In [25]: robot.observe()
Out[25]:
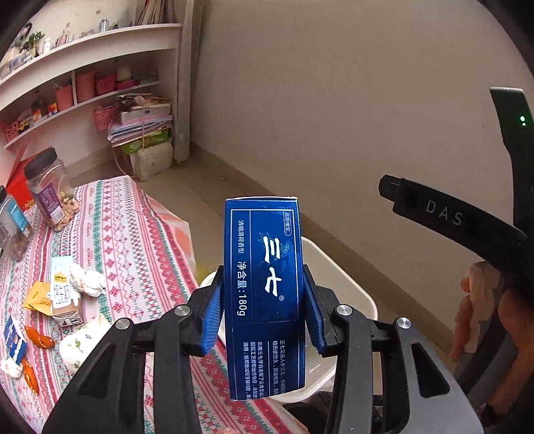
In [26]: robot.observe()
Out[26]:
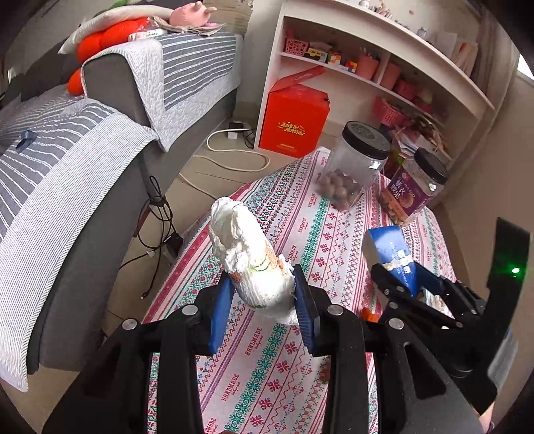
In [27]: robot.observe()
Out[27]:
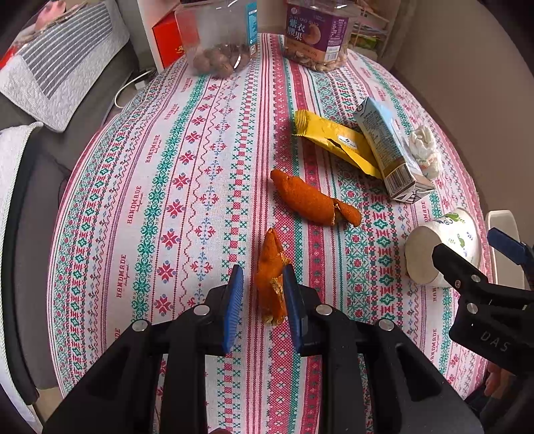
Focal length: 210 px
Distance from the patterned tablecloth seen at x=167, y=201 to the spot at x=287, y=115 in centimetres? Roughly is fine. 16
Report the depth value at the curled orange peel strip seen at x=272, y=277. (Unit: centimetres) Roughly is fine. 14
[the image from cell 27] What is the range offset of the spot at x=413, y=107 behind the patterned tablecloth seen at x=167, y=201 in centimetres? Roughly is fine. 6
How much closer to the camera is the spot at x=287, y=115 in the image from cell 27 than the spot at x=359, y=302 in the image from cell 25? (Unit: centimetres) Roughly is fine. 8
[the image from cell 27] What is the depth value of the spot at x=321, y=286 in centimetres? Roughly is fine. 15
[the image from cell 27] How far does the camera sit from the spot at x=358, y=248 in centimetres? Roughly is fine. 17
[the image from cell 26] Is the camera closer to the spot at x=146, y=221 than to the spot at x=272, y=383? No.
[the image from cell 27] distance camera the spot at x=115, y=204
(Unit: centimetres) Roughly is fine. 17
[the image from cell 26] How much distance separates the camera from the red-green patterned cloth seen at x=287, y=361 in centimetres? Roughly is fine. 22
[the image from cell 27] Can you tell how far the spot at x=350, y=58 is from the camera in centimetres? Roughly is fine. 29
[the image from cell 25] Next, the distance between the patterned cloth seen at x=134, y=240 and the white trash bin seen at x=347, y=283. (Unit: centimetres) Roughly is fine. 38
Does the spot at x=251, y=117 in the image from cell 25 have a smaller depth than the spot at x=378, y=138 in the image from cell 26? No.
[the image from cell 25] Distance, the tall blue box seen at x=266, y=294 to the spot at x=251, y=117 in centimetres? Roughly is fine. 71
